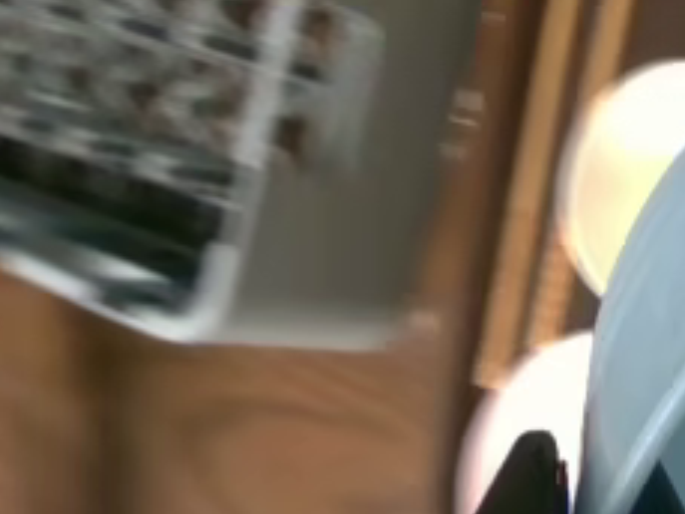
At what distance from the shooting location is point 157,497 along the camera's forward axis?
0.52 metres

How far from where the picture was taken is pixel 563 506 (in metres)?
0.08

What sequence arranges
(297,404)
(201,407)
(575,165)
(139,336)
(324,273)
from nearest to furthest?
(575,165)
(324,273)
(297,404)
(201,407)
(139,336)

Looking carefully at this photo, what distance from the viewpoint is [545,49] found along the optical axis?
392mm

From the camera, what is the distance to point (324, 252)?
0.39 m

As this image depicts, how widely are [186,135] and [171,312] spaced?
149 mm

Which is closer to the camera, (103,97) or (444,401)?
(444,401)

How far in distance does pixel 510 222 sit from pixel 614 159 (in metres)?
0.10

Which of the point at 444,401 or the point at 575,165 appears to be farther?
the point at 444,401

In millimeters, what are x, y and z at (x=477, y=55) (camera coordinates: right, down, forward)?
(58, -87, 415)

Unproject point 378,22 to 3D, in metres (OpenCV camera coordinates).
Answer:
(0.014, -0.091, 0.378)

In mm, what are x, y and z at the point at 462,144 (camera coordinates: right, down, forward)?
(52, -48, 417)

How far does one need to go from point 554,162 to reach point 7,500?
1.227ft

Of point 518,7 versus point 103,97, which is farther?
point 103,97

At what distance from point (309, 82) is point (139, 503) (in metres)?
0.26

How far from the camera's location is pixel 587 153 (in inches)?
11.86

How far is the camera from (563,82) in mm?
386

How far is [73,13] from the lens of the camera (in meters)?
0.57

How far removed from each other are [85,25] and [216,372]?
0.21 metres

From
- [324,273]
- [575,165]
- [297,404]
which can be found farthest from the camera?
[297,404]

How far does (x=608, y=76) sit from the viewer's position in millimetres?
373

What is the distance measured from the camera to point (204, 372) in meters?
0.51

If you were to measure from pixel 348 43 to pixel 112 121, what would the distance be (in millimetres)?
208
